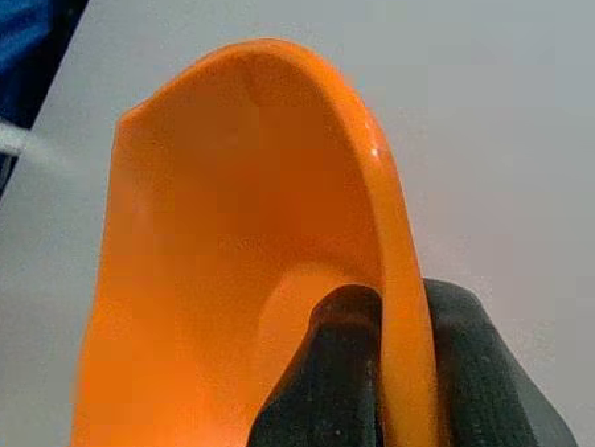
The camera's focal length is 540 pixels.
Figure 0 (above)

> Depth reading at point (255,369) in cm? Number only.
16.2
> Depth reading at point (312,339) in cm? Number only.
7.1
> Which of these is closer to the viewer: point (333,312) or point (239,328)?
point (333,312)
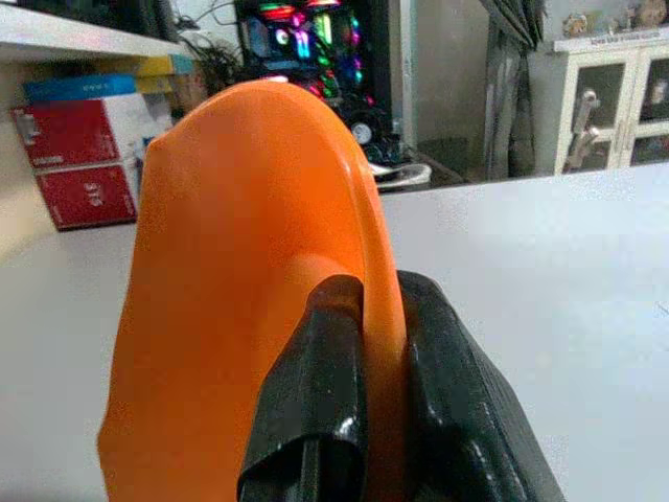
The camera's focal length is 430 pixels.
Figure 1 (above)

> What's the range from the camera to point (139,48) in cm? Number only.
78.6
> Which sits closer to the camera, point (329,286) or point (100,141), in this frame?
point (329,286)
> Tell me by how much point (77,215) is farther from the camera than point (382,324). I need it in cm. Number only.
69.9
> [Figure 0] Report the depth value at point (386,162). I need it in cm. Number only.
7.1
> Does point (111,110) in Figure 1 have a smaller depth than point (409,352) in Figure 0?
nope
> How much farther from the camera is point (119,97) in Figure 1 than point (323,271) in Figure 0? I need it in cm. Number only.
62.8
